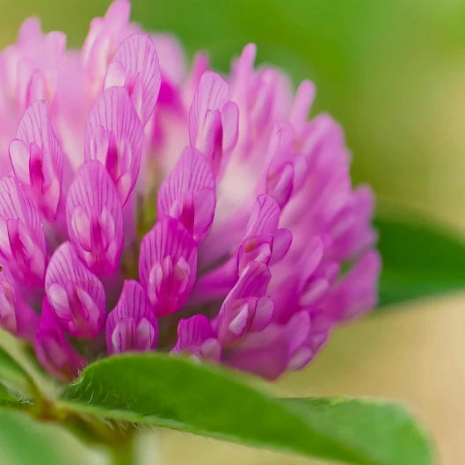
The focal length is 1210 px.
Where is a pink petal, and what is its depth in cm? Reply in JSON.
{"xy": [39, 158], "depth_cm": 7.2}
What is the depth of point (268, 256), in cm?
7.1
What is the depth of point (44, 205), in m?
0.073
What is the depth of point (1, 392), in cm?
7.1
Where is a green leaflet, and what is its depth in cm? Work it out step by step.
Pixel: (251, 414)
Edges: (80, 377), (431, 451)
Size in pixels = √((431 - 80)² + (451 - 377)²) = 359 px
Real size ≈ 1.8 cm
Distance from the camera = focal length · real size / size in pixels = 1210 · 1.8 / 359 = 6.1 cm
